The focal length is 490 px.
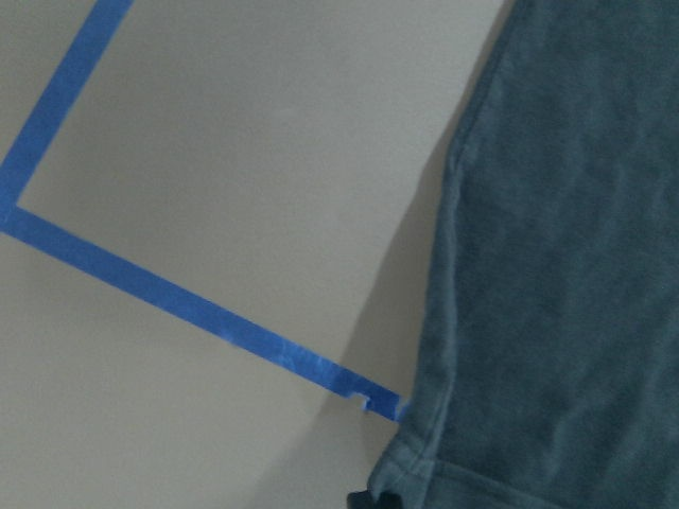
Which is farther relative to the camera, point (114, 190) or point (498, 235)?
point (498, 235)

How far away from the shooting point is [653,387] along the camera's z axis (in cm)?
20.9

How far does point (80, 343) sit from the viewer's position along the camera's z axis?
6.74 inches

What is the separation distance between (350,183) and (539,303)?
0.299ft

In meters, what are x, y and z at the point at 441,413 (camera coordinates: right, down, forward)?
(0.039, 0.060, 0.191)

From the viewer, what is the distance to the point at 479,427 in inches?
7.75

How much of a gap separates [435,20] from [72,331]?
0.175m

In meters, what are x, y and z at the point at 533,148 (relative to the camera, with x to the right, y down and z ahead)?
(0.078, -0.044, 0.198)

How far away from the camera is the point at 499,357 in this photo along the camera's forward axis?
0.198 m

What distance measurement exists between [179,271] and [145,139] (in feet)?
0.157

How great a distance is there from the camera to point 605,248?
205 millimetres

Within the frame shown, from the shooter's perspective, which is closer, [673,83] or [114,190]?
[114,190]

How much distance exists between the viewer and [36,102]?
0.546 feet

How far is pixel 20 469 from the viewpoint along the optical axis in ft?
0.555

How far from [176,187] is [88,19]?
0.209ft

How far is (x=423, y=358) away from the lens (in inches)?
7.53

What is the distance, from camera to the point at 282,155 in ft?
0.594

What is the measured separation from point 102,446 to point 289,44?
0.522ft

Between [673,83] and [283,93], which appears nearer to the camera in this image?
[283,93]

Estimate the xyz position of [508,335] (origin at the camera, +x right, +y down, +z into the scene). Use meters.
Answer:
(0.068, 0.032, 0.199)

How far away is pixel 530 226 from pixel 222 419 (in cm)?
14.1
